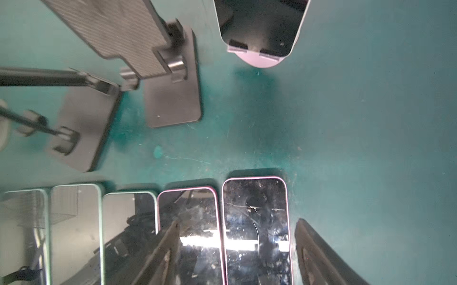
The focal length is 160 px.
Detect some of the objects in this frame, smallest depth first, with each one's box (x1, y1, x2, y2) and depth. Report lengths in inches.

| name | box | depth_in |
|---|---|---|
| pink smartphone | [222, 176, 293, 285] | 7.1 |
| pink smartphone | [157, 186, 225, 285] | 7.2 |

